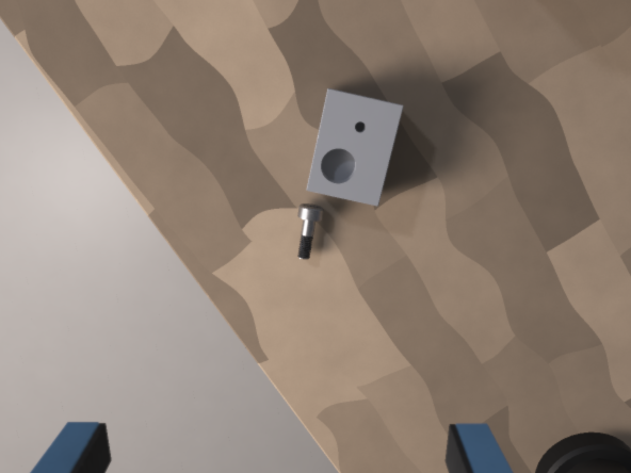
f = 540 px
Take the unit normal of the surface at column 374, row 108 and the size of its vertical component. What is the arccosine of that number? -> 0°
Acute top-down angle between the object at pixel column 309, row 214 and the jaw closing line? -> 81°
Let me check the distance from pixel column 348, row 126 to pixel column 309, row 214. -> 3 inches
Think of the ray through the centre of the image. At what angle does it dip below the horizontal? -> 75°
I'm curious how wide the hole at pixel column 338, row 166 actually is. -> 1 inch
